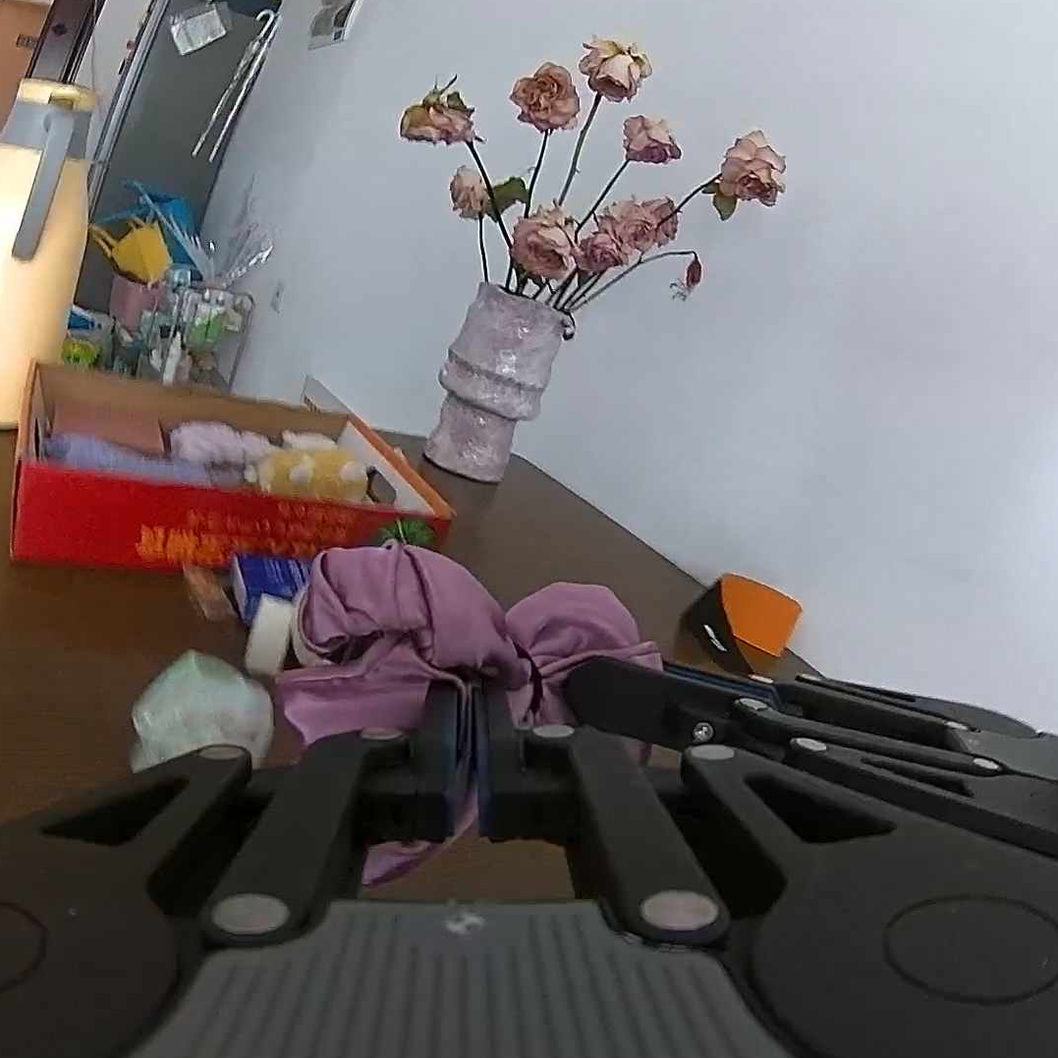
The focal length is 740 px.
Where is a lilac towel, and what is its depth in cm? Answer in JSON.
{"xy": [404, 617], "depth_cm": 15.0}
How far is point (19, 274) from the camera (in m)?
0.513
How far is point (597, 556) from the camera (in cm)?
84.1
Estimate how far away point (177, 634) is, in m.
0.418
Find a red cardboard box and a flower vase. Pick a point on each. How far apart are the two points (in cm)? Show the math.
Red cardboard box: pixel (71, 515), depth ≈ 41.6 cm
Flower vase: pixel (502, 351), depth ≈ 87.5 cm
Gap in the image plane ≈ 35.5 cm
Depth gap = 87.5 - 41.6 = 45.9 cm
Total distance = √(gap in the image plane² + depth gap²) = √(35.5² + 45.9²) = 58.0 cm
